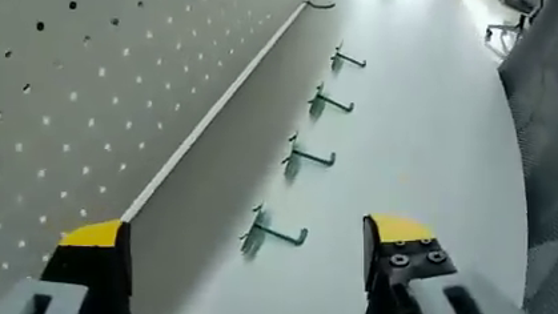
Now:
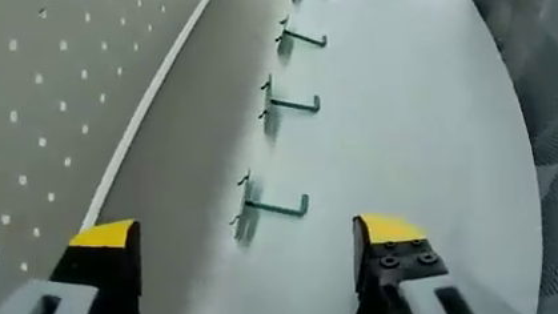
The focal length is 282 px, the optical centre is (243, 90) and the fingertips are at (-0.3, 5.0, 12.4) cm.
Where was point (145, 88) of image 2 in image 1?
[185, 136]
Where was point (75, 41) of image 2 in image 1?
[114, 72]
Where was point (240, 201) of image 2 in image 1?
[251, 223]
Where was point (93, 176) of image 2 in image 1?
[122, 200]
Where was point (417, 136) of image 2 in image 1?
[416, 197]
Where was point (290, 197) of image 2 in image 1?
[293, 228]
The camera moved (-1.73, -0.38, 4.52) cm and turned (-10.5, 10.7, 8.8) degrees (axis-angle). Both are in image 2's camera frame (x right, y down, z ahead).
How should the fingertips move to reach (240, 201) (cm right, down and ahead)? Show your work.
Match in image 1: (251, 223)
Lens distortion: too large to triangulate
Estimated depth ≈ 17.4 cm
Right of the camera ≈ -0.2 cm
Down from the camera ≈ 7.2 cm
From the fingertips = (right, down, depth) − fingertips = (-0.2, 7.2, 17.4) − (-0.3, 5.0, 12.4) = (0.1, 2.2, 5.0) cm
Between the fingers? no
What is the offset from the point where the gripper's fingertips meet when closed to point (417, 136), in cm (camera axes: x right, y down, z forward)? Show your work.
Match in image 1: (416, 197)
Lens distortion: too large to triangulate
Estimated depth ≈ 18.1 cm
Right of the camera ≈ 13.0 cm
Down from the camera ≈ 3.4 cm
From the fingertips = (right, down, depth) − fingertips = (13.0, 3.4, 18.1) − (-0.3, 5.0, 12.4) = (13.3, -1.6, 5.7) cm
Between the fingers? no
